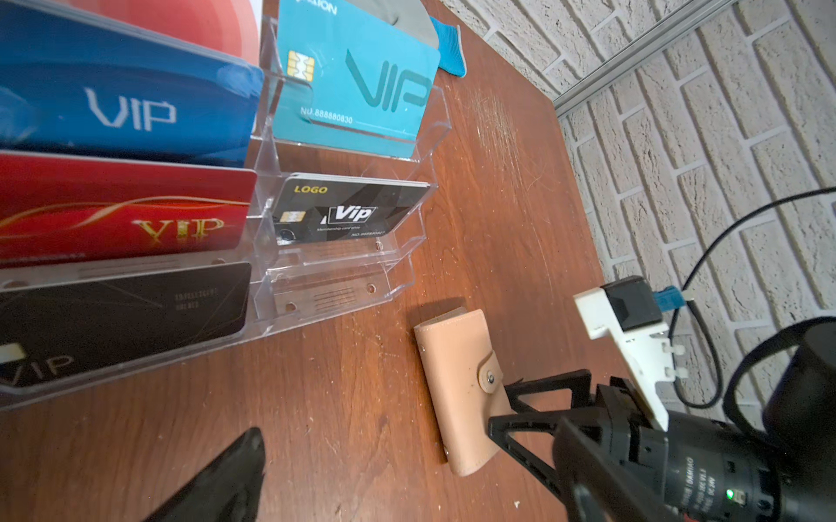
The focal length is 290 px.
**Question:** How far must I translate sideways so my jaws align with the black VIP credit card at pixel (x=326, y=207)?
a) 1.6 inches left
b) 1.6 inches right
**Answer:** a

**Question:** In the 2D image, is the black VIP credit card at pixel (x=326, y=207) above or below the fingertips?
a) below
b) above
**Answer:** b

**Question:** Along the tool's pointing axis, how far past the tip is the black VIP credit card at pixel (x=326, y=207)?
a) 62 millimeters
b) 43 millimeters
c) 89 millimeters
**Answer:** c

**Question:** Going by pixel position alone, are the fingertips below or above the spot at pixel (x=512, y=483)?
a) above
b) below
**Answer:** a

